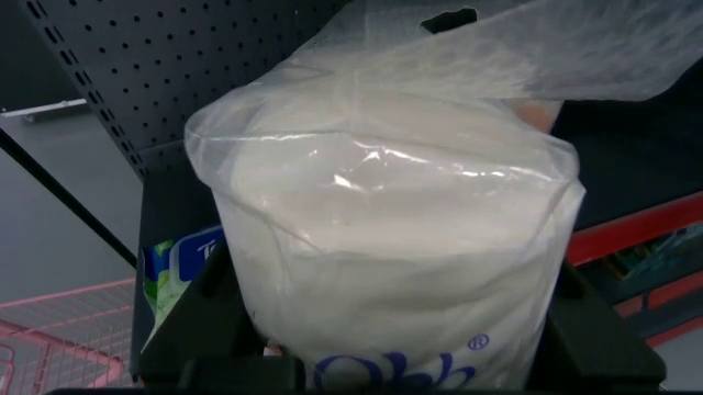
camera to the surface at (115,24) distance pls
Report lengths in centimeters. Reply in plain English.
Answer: It's roughly 40.3 centimeters from the lens.
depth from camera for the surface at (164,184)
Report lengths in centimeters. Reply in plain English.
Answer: 52.1 centimeters or so.
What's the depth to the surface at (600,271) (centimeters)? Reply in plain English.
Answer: About 84.4 centimeters from the camera.
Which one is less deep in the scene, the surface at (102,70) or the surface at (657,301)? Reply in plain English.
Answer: The closer one is the surface at (102,70).
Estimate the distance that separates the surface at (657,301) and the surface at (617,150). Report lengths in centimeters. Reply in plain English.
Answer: roughly 55.6 centimeters
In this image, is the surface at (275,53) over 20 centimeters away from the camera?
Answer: yes
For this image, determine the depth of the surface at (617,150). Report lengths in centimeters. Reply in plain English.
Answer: Looks like 50.5 centimeters.
